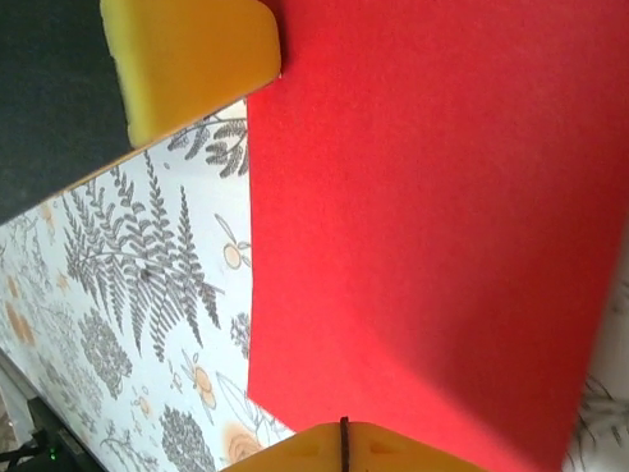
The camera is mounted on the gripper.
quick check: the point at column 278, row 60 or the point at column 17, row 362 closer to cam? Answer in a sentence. Pretty sure it's the point at column 278, row 60.
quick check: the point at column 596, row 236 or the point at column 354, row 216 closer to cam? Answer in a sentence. Pretty sure it's the point at column 596, row 236.
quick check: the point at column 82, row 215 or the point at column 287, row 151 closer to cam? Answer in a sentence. Pretty sure it's the point at column 287, row 151.
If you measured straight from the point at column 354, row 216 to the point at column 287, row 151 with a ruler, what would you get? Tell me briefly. About 25 mm.
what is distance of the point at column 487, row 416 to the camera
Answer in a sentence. I'd say 98 mm.
